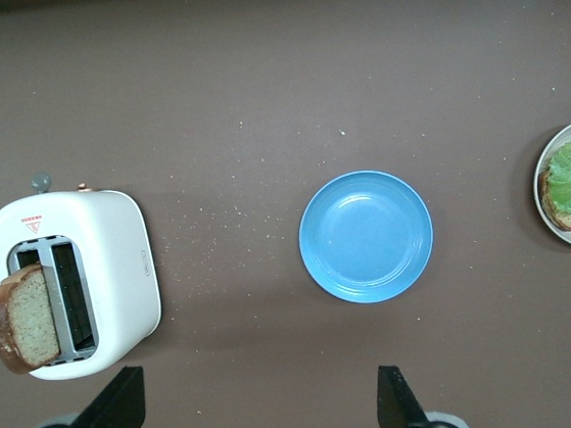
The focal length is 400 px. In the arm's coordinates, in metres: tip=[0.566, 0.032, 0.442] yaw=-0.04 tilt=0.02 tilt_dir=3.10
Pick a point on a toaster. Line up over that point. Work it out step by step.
Toaster: pixel (85, 235)
Going straight down, the gripper lands at: (287, 239)
Gap right in the picture ≈ -0.228 m
Gap up in the picture ≈ 0.030 m
Picture right, in the arm's axes = (cos(yaw), sin(yaw)) = (cos(-0.04), sin(-0.04)) = (0.999, -0.040)
Picture up, in the arm's axes = (-sin(yaw), cos(yaw)) = (0.040, 0.999)
Move = gap right * picture right + gap up * picture up = -0.228 * (0.999, -0.040) + 0.030 * (0.040, 0.999) = (-0.227, 0.039) m
Goal = tip + move = (0.566, 0.032) + (-0.227, 0.039) = (0.339, 0.071) m
Distance to move = sqrt((-0.227)^2 + 0.039^2) = 0.230 m
Lined up already (within 0.02 m)? 0.230 >= 0.02, so no
